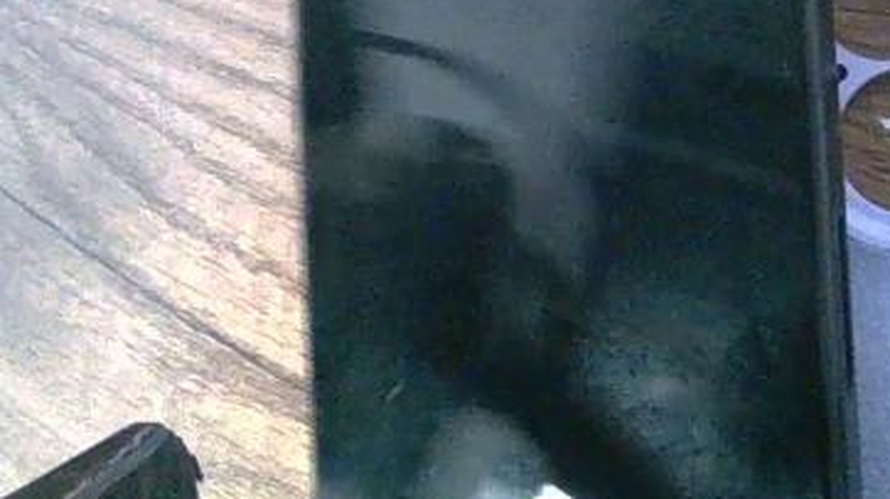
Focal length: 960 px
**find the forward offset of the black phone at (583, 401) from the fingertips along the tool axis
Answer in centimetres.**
About 1.1 cm, forward only.

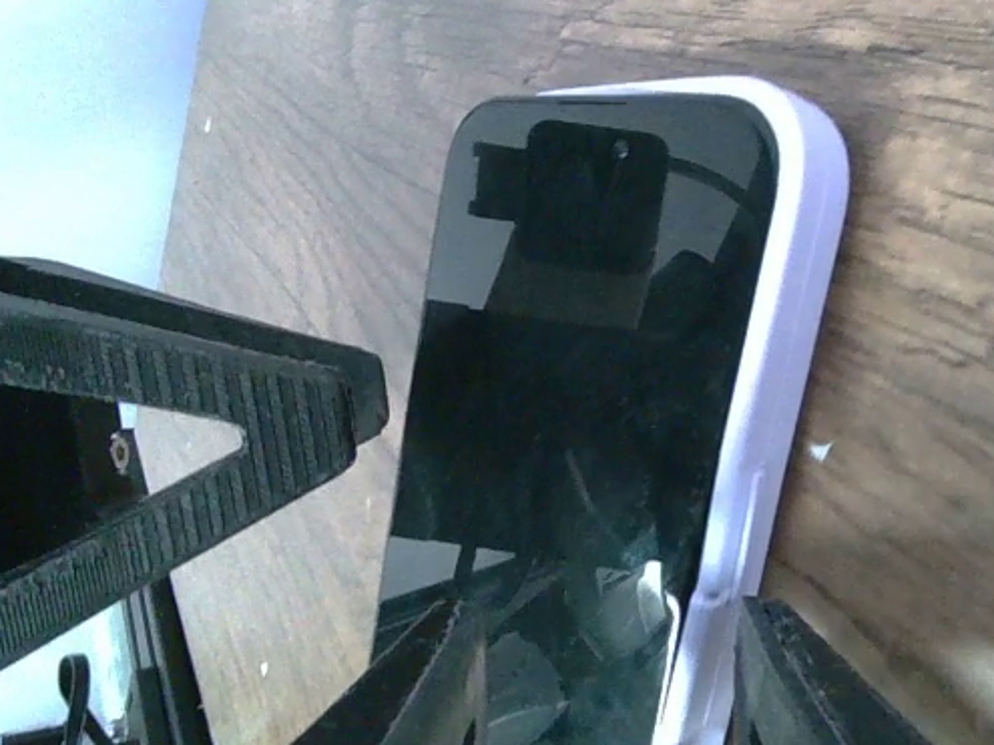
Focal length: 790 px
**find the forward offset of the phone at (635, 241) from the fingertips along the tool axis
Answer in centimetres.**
About 3.4 cm, forward only.

